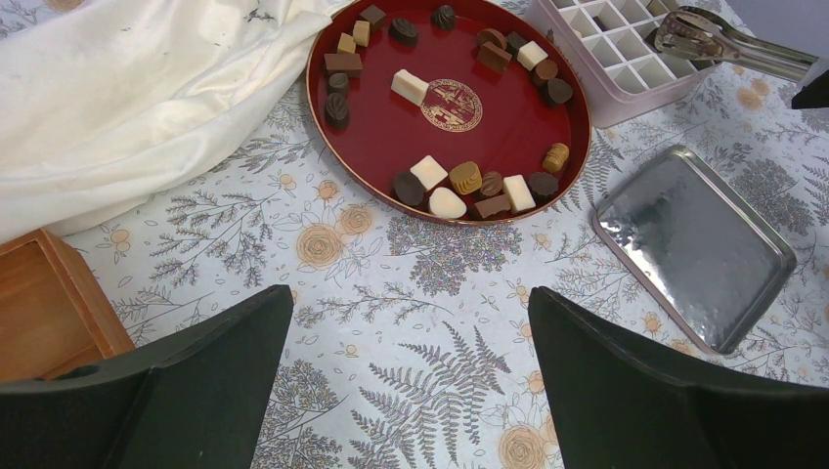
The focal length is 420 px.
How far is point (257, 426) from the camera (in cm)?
11.9
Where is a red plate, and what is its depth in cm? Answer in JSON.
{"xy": [392, 136], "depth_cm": 41.8}
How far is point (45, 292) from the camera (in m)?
0.30
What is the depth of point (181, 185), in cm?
35.9
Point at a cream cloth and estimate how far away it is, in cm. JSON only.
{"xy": [145, 80], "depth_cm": 35.0}
